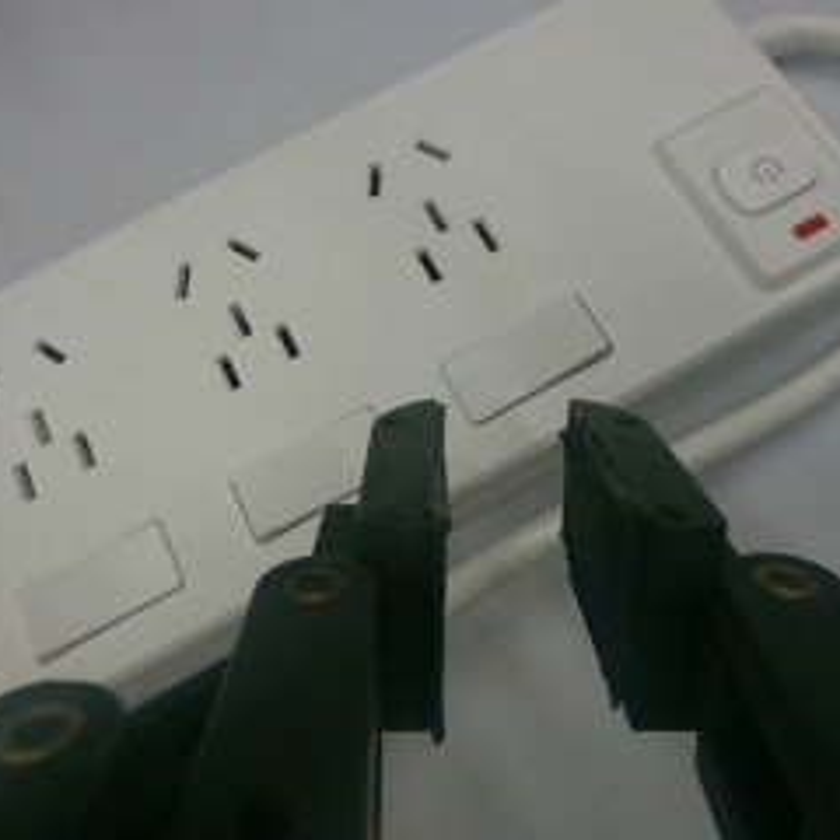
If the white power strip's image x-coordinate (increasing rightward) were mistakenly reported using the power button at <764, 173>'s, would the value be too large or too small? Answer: too large
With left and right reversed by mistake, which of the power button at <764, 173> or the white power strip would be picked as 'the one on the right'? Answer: the white power strip
